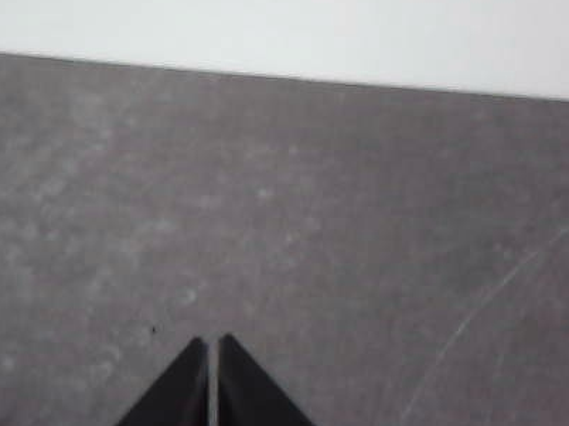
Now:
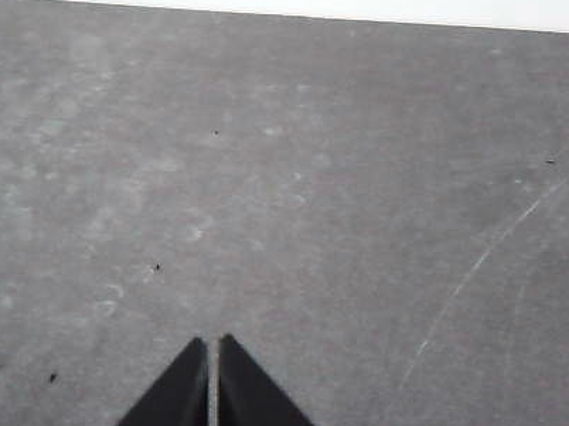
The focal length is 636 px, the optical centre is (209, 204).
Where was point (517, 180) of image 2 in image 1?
[497, 246]
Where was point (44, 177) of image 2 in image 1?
[45, 238]
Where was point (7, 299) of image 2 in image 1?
[9, 361]
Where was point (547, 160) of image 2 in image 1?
[526, 226]
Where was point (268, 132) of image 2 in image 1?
[260, 194]
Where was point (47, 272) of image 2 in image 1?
[47, 334]
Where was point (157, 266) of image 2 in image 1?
[153, 329]
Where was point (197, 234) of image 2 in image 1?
[192, 296]
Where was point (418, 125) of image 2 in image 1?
[404, 189]
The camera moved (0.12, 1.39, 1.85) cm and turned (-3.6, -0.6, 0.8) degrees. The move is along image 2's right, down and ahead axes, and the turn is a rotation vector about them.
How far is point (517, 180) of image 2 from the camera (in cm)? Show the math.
Match in image 1: (497, 246)
Lens distortion: small
With the camera's turn undone = (497, 246) rotated by (3.6, 0.6, -0.8) degrees = (505, 202)
Parallax in y = 202 − 180 = 22 px
Pixels from centre = 202 − 204 = -2 px
Depth = (focal length × move down − pixels from centre × move ahead) ÷ parallax = (636 × 1.39 − (-2) × 1.85) ÷ 22 = (884.04 − (-3.7)) ÷ 22 = 887.74 ÷ 22 = 40.4 cm
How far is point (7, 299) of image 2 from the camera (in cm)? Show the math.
Match in image 1: (9, 361)
Lens distortion: small
With the camera's turn undone = (9, 361) rotated by (3.6, 0.6, -0.8) degrees = (21, 321)
Parallax in y = 321 − 299 = 22 px
Pixels from centre = 321 − 204 = 117 px
Depth = (focal length × move down − pixels from centre × move ahead) ÷ parallax = (636 × 1.39 − 117 × 1.85) ÷ 22 = (884.04 − 216.45) ÷ 22 = 667.59 ÷ 22 = 30.3 cm
